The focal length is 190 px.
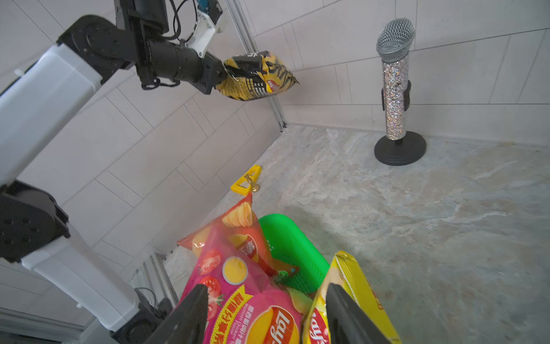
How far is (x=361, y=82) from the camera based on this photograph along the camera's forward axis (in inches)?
21.24

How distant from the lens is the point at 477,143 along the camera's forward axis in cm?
43.2

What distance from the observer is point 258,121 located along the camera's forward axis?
0.85 m

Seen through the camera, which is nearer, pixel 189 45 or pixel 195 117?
pixel 189 45

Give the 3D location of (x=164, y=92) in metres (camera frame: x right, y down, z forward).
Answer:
(-0.322, -0.263, 0.606)

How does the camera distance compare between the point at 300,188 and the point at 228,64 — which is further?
the point at 300,188

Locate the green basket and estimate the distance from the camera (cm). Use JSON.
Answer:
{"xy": [285, 238], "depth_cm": 43.5}

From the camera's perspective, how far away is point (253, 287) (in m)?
0.29

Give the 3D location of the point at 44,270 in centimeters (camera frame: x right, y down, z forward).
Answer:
(-32.9, 12.1, 28.4)

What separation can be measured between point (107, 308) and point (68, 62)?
0.38m

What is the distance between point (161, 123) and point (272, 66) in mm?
412

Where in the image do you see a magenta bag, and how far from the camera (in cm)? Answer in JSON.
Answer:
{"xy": [237, 297], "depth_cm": 28.5}

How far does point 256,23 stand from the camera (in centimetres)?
64.6

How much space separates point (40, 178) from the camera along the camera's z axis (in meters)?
0.49

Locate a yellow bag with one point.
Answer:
(357, 297)

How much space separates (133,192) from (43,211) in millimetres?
360

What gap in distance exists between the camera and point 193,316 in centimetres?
7.0

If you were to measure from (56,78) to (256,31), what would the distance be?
0.60 m

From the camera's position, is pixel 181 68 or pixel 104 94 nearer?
pixel 181 68

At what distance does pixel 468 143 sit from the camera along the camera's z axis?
0.44 m
